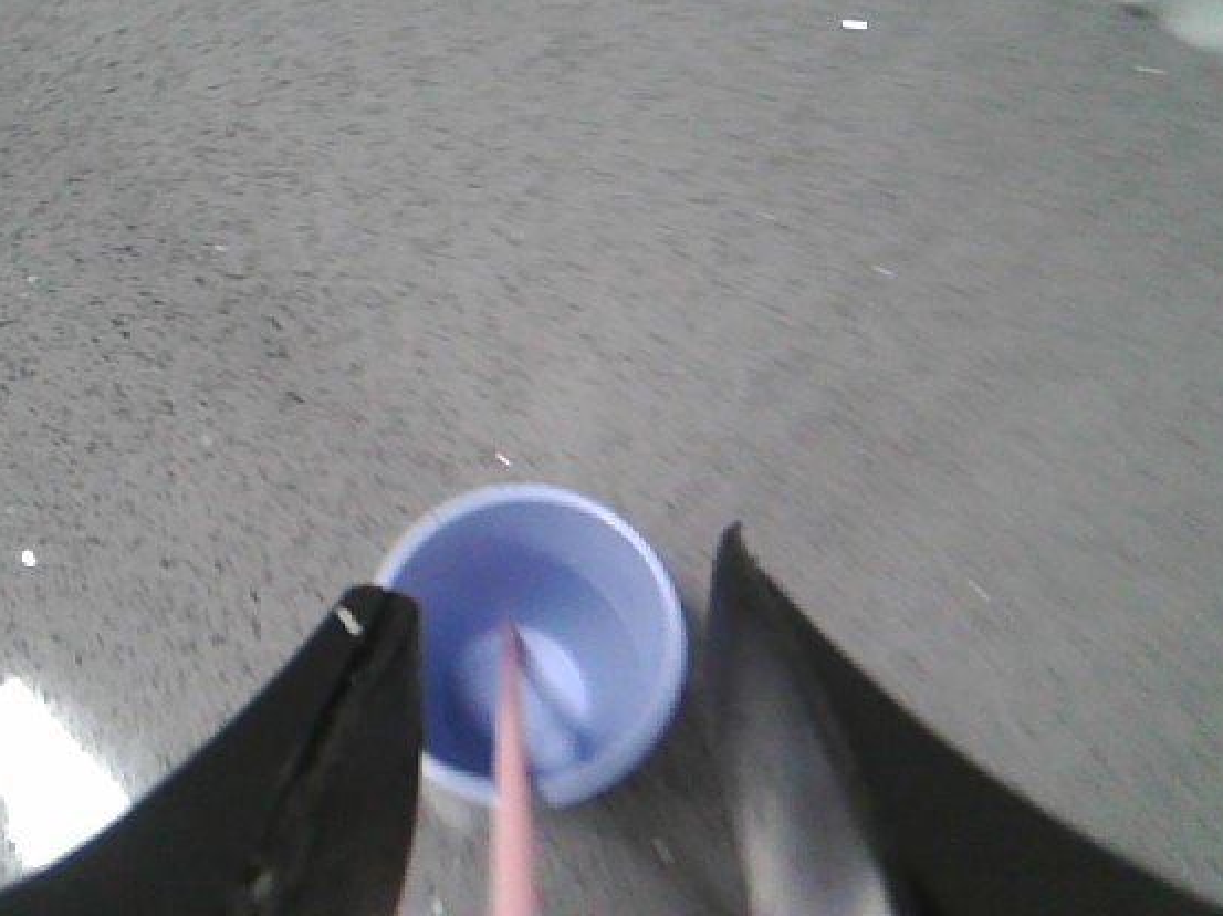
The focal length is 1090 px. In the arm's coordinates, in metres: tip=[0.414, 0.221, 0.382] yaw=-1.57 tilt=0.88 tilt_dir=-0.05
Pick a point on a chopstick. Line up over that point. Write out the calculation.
Chopstick: pixel (511, 762)
Spot straight below the gripper: (533, 802)
Gap right in the image ≈ -0.003 m
Gap up in the image ≈ 0.011 m
Image right, in the arm's axes = (cos(yaw), sin(yaw)) = (cos(-1.57), sin(-1.57)) = (0.001, -1.000)
Image up, in the arm's axes = (-sin(yaw), cos(yaw)) = (1.000, 0.001)
Move = gap right * image right + gap up * image up = -0.003 * (0.001, -1.000) + 0.011 * (1.000, 0.001) = (0.011, 0.003) m
Goal = tip + move = (0.414, 0.221) + (0.011, 0.003) = (0.425, 0.224) m
Length of the move = sqrt(0.011^2 + 0.003^2) = 0.011 m
Lined up before the move (within 0.02 m)? 0.011 < 0.02, so yes
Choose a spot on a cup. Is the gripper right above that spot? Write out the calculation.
Cup: pixel (618, 558)
Spot straight below the gripper: (533, 802)
Gap right in the image ≈ 0.025 m
Gap up in the image ≈ 0.068 m
Image right, in the arm's axes = (cos(yaw), sin(yaw)) = (cos(-1.57), sin(-1.57)) = (0.001, -1.000)
Image up, in the arm's axes = (-sin(yaw), cos(yaw)) = (1.000, 0.001)
Move = gap right * image right + gap up * image up = 0.025 * (0.001, -1.000) + 0.068 * (1.000, 0.001) = (0.068, -0.025) m
Goal = tip + move = (0.414, 0.221) + (0.068, -0.025) = (0.482, 0.196) m
Length of the move = sqrt(0.068^2 + (-0.025)^2) = 0.072 m
Lined up (within 0.02 m)? 0.072 >= 0.02, so no
